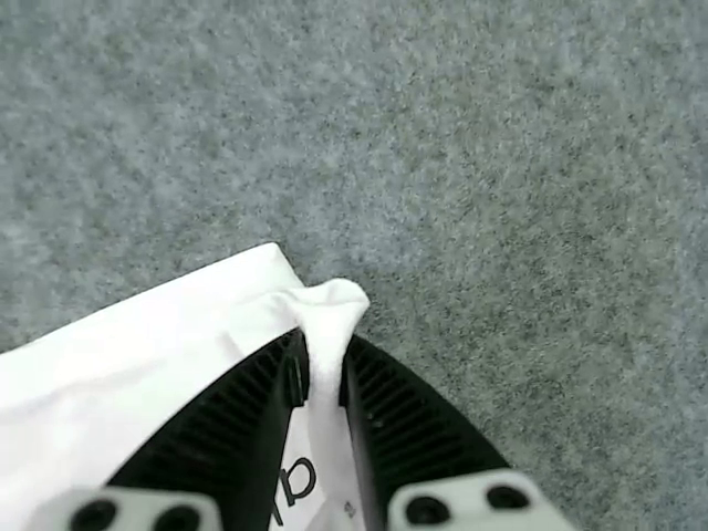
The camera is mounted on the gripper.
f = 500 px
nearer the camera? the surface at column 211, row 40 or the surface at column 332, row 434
surface at column 332, row 434
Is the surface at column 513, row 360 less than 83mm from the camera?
no
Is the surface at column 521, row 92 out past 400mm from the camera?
no
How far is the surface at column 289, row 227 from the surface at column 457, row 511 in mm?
114
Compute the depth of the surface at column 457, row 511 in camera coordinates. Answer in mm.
71
